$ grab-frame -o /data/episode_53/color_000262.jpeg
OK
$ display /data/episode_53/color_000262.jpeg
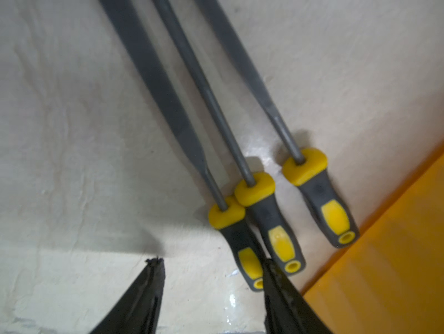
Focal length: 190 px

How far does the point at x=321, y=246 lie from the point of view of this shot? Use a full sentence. The estimated depth of the point at x=321, y=246 from the camera is 11.9 cm.
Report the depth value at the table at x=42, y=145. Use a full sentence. The image puts the table at x=42, y=145 at a depth of 6.4 cm.
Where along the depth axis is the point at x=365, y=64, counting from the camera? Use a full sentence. From the lens, the point at x=365, y=64 is about 6.8 cm away.
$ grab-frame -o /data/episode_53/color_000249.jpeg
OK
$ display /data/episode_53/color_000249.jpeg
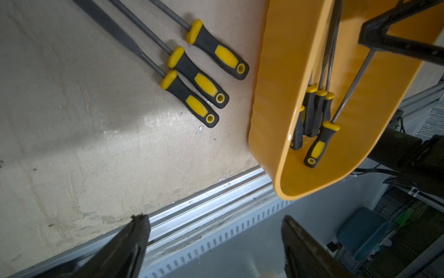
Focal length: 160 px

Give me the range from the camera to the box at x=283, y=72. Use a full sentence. The camera is separated from the box at x=283, y=72 by 11.7 cm.
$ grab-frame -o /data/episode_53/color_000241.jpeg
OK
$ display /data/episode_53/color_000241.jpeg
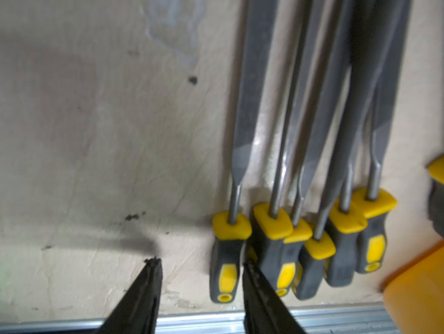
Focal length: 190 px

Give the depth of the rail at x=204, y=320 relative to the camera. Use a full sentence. The distance between the lens and the rail at x=204, y=320 is 15.8 cm.
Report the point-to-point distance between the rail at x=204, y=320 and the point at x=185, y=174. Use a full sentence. The vector from the rail at x=204, y=320 to the point at x=185, y=174 has a length of 14.5 cm.
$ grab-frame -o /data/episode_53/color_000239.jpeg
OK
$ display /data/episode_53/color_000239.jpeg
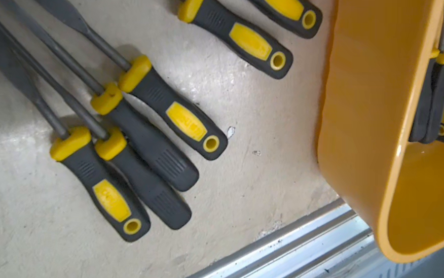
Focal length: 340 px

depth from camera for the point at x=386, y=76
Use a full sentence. Along the camera's viewing axis, the point at x=386, y=76 is 14.4 cm out.
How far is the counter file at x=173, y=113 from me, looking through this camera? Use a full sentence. Along the camera's viewing axis, the counter file at x=173, y=113 is 15.1 cm out.
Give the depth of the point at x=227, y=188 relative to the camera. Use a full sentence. The image puts the point at x=227, y=188 at a depth of 19.8 cm.
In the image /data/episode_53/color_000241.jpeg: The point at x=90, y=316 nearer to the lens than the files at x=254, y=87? no
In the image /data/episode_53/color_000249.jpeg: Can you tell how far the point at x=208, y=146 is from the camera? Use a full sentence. The depth of the point at x=208, y=146 is 17.3 cm.
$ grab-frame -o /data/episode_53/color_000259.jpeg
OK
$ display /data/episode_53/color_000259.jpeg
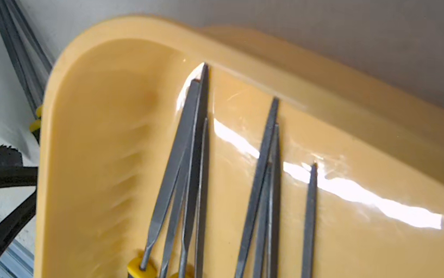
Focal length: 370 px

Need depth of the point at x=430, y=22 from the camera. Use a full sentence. The distance from the camera to the point at x=430, y=22 is 12.3 cm.
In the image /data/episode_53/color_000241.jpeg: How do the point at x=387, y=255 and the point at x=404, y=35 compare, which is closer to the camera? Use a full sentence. Of the point at x=387, y=255 and the point at x=404, y=35, nearest the camera position is the point at x=404, y=35.
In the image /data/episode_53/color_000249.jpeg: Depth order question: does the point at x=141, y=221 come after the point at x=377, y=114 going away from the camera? no
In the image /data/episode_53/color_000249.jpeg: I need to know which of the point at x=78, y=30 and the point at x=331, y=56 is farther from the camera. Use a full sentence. Seen from the camera, of the point at x=78, y=30 and the point at x=331, y=56 the further one is the point at x=331, y=56.
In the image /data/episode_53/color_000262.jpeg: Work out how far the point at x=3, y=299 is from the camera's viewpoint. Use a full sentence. The z-distance from the camera to the point at x=3, y=299 is 10.0 cm.
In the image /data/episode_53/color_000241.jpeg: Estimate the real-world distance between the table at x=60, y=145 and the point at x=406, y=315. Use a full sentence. The point at x=406, y=315 lies at a distance from the table at x=60, y=145 of about 24.4 cm.
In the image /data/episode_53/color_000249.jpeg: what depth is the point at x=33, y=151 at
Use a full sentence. The camera is separated from the point at x=33, y=151 by 11.3 cm.
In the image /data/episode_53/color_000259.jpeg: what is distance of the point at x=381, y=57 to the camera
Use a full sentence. The z-distance from the camera to the point at x=381, y=57 is 13.2 cm.
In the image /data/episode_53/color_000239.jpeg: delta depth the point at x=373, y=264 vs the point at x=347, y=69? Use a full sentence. Depth-wise, the point at x=373, y=264 exceeds the point at x=347, y=69 by 12.3 cm.
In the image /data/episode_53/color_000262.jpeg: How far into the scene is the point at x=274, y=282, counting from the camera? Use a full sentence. The distance from the camera to the point at x=274, y=282 is 8.3 cm.
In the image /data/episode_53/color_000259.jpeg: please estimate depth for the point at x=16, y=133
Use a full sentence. The range from the camera to the point at x=16, y=133 is 26.0 cm.
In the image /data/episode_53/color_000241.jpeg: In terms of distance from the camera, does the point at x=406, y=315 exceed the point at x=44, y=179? yes
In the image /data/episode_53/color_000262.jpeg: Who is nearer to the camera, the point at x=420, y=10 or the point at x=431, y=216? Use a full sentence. Comparing the point at x=420, y=10 and the point at x=431, y=216, the smaller distance from the camera belongs to the point at x=420, y=10.
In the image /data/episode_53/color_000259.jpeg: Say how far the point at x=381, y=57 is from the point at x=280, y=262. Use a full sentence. The point at x=381, y=57 and the point at x=280, y=262 sit about 9.2 cm from each other.
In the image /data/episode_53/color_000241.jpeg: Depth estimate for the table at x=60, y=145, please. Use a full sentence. Along the camera's viewing axis, the table at x=60, y=145 is 5.7 cm out.
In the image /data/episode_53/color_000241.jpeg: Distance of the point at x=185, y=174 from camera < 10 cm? yes
